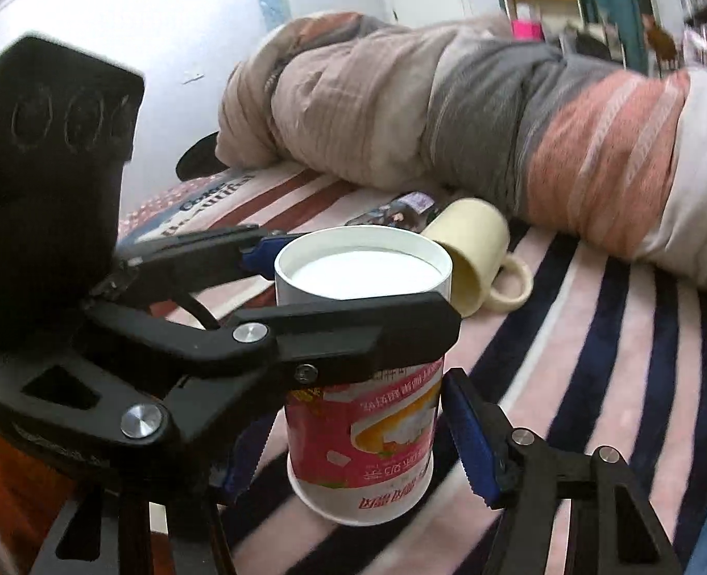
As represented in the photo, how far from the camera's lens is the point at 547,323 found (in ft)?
0.763

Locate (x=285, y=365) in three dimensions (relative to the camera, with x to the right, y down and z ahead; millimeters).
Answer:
(-14, 16, 63)

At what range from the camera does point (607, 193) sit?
0.695ft

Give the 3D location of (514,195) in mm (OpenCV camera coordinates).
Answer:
(184, -106, 323)

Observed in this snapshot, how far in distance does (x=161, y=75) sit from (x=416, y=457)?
8.051 ft

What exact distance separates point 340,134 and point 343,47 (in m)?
0.229

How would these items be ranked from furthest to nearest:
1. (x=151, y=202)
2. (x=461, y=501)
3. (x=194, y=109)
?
(x=194, y=109)
(x=151, y=202)
(x=461, y=501)

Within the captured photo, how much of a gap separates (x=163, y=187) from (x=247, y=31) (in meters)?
1.361

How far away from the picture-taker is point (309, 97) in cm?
37.8

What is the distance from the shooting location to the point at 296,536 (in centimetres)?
15.0

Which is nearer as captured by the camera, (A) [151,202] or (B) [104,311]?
(B) [104,311]

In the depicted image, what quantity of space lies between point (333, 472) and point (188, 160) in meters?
1.109

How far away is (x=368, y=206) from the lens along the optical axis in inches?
18.13

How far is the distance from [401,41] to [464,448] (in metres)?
0.432

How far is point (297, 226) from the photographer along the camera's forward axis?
1.497 ft

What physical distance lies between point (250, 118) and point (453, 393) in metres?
0.696

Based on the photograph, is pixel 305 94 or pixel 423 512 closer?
pixel 423 512

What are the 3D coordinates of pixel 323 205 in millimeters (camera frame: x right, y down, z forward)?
(-48, -131, 496)

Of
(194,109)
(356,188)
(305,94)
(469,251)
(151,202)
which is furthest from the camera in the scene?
(194,109)

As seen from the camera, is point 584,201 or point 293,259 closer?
point 293,259

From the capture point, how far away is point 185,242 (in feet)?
0.421

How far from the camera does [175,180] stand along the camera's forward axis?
1902 mm

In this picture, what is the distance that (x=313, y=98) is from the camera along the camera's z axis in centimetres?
36.4
